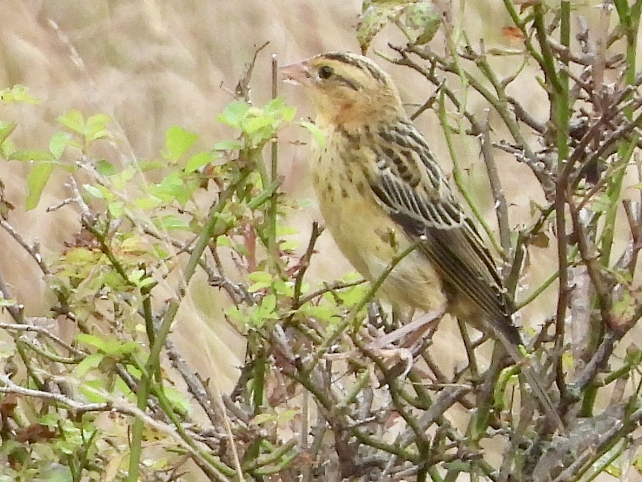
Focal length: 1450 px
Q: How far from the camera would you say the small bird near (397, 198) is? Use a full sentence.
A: The depth at the small bird near (397, 198) is 51.4 centimetres.
